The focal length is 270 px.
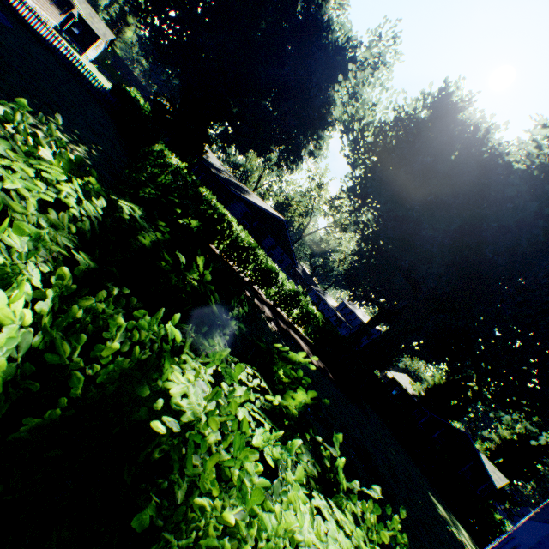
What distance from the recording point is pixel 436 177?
53.2 feet

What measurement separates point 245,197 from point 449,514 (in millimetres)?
28260

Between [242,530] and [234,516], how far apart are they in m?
0.05

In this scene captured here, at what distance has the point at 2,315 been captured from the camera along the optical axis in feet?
2.49

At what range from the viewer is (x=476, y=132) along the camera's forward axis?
16.7 m

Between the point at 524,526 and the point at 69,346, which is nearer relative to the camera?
the point at 69,346

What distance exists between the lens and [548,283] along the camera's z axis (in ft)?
46.0

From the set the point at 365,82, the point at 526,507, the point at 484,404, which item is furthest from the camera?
the point at 526,507

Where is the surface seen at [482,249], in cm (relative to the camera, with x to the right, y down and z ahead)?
(1134, -138, 1497)

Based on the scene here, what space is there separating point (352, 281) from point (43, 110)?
51681 mm

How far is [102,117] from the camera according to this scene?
61.7ft

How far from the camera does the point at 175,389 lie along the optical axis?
117 centimetres

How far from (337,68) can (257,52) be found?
10.4 meters

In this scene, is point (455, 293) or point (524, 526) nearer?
point (524, 526)

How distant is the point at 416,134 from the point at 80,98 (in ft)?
70.5

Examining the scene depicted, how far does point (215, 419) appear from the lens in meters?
1.14

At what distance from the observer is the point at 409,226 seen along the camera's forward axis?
15297 millimetres

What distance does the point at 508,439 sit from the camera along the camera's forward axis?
49.4m

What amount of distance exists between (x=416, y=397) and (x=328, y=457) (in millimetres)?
60202

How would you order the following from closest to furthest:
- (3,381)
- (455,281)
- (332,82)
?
1. (3,381)
2. (455,281)
3. (332,82)

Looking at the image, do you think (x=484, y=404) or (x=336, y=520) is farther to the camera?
(x=484, y=404)

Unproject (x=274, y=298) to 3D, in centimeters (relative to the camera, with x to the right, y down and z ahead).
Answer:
(-3, 178, 2066)

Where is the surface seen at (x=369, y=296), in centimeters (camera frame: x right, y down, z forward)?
(1952, 450, 5653)
